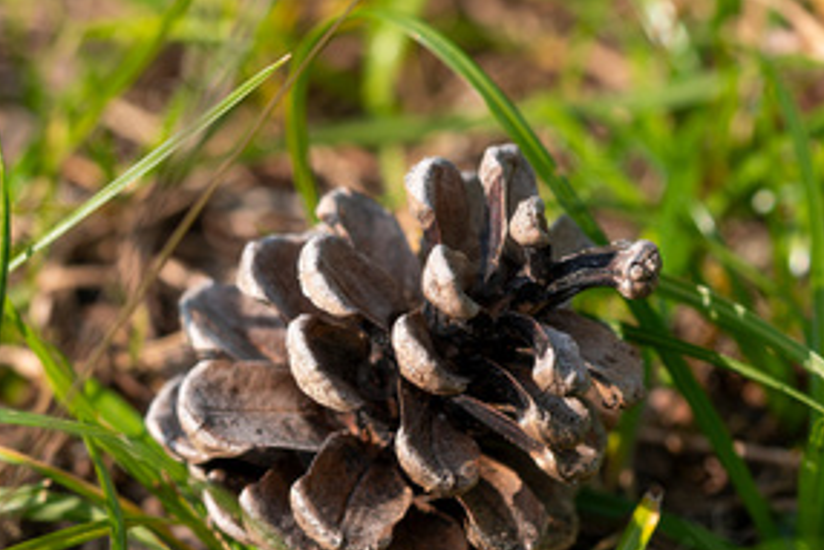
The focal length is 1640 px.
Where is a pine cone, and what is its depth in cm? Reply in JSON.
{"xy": [407, 387], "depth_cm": 19.5}
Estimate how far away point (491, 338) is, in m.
0.196
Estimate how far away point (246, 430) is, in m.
0.193
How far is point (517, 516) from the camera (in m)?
0.193
